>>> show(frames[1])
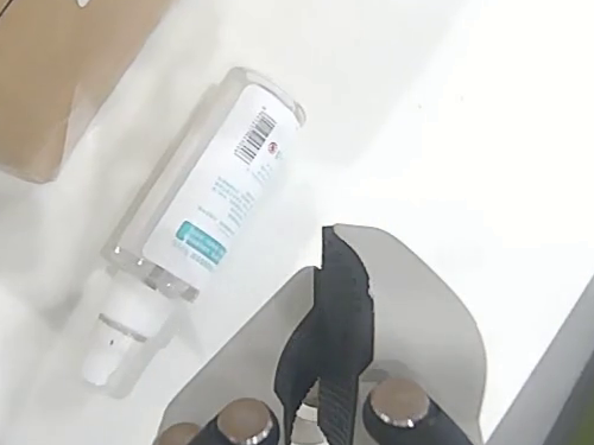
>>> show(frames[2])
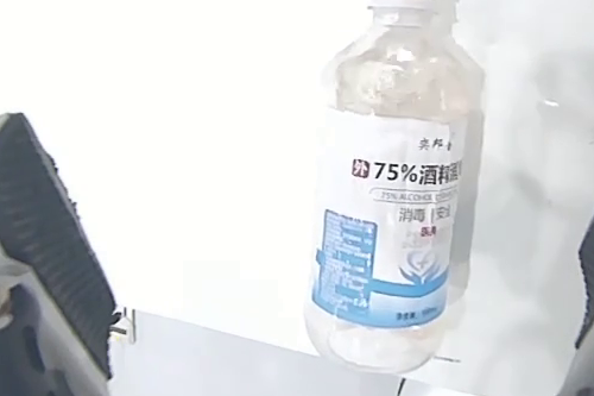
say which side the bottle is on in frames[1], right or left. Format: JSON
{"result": "left"}
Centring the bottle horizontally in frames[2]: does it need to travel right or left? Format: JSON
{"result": "left"}
